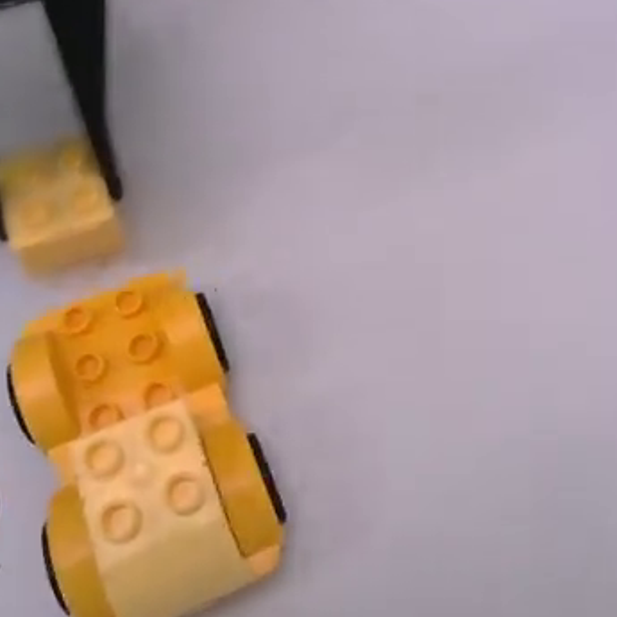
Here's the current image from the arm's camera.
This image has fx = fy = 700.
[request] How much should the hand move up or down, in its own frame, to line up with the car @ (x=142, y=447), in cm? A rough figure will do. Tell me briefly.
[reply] You'd move 6 cm down.
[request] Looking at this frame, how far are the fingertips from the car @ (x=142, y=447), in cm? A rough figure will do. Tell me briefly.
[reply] Approximately 10 cm.
